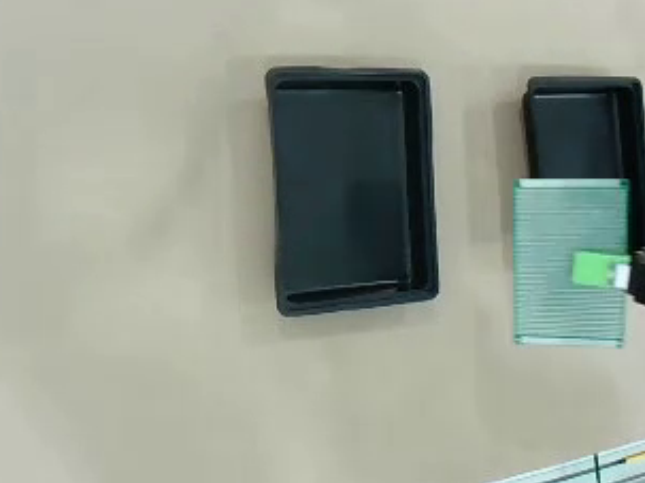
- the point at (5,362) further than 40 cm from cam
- Yes.
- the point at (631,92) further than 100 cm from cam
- No.
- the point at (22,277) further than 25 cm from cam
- Yes.
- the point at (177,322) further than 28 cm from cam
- Yes.
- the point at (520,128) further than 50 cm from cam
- Yes.
